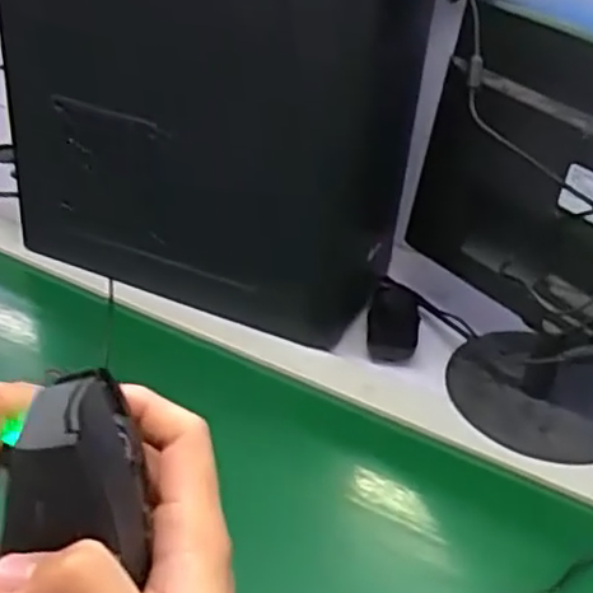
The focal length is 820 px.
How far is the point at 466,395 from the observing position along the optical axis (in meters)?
0.789

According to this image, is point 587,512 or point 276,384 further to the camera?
point 276,384

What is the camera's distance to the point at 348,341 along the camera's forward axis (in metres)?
0.850

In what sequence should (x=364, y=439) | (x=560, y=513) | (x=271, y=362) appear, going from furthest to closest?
(x=271, y=362)
(x=364, y=439)
(x=560, y=513)

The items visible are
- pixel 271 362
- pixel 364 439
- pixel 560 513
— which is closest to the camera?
pixel 560 513

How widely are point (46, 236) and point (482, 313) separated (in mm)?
500

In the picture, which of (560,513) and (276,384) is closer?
(560,513)

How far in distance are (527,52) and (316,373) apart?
1.196 ft

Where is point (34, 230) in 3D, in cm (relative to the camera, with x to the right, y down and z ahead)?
(-29.0, -7.3, 94.1)

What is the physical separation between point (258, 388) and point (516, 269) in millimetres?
275

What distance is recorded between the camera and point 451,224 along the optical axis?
0.809 m

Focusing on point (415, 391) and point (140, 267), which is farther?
point (140, 267)

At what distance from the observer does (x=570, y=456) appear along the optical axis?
0.730 meters

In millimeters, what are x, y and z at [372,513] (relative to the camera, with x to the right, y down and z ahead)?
(64, 183, 689)

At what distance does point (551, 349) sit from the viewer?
0.750m

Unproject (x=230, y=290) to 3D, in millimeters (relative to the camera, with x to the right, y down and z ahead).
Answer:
(-70, -6, 894)

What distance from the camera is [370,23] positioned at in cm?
74.1

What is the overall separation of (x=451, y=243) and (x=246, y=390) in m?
0.251

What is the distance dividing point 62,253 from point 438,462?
1.566 feet

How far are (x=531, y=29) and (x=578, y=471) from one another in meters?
0.399

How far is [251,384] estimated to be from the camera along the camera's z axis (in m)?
0.807

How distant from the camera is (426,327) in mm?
870

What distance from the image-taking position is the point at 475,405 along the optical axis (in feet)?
2.557
